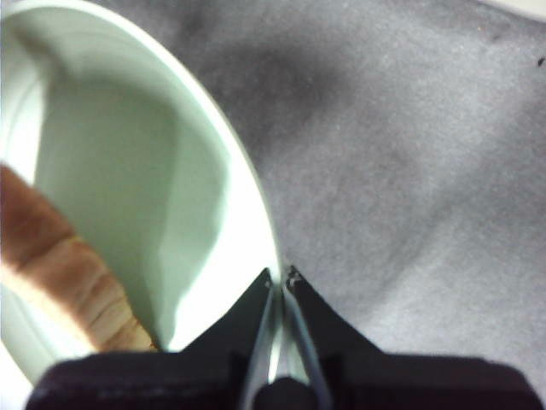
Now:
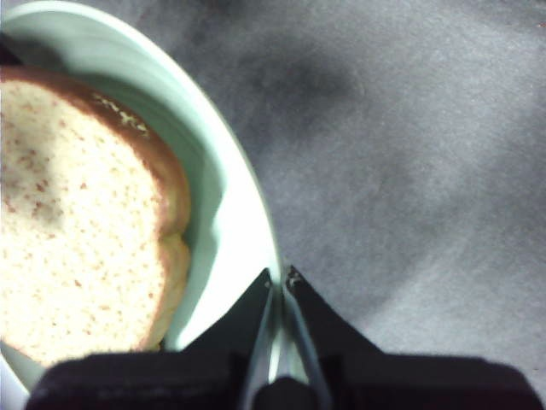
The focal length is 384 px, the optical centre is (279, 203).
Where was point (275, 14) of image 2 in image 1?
[271, 17]
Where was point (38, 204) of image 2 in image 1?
out of view
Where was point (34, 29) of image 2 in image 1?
out of view
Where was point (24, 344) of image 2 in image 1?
out of view
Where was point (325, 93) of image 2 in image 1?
[320, 92]
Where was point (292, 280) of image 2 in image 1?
on the gripper
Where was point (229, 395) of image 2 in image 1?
on the gripper
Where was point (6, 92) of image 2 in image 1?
out of view
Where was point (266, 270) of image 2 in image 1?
on the gripper
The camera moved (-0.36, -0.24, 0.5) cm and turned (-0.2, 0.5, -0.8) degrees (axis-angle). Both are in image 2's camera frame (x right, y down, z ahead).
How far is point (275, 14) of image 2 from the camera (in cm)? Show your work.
Same point in image 1: (271, 17)
Lens distortion: small
Without the rotation = (271, 17) rotated by (0.2, -0.5, 0.8) degrees = (270, 15)
Disparity in x = 270 − 275 = -5 px, too small to triangulate
Depth by eye ≈ 23.0 cm
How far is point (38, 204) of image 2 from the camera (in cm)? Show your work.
Same point in image 1: out of view, so can't triangulate
Depth by eye ≈ 16.0 cm
